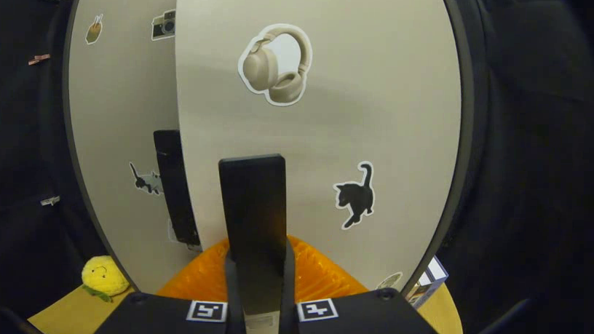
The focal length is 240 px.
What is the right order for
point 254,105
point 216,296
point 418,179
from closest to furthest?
point 216,296, point 254,105, point 418,179

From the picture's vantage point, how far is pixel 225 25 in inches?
3.69

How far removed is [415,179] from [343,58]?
10.8 centimetres

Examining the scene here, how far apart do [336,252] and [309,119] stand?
4.41 inches

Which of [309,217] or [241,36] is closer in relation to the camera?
[241,36]

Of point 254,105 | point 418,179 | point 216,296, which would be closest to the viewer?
point 216,296

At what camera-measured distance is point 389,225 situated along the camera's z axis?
0.168 metres

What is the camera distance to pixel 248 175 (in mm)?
94

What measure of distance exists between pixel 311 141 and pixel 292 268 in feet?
0.245

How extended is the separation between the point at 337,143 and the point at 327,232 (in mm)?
69

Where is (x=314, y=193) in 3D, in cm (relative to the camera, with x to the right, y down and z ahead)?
(1.0, 1.8, 13.9)

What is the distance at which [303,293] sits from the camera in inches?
3.12

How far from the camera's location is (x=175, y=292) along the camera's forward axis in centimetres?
7.1

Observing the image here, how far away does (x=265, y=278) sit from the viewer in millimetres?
112

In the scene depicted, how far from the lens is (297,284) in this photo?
0.086 meters

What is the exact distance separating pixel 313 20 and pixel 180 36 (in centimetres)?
7.2

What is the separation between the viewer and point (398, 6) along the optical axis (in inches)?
4.22

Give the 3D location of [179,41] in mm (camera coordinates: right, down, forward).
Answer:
(-58, -71, 90)

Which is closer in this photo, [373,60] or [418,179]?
[373,60]

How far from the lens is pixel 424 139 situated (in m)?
0.146

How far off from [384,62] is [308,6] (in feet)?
0.190

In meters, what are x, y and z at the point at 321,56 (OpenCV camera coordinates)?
(0.015, -0.065, 0.111)

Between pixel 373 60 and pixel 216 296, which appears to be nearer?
pixel 216 296
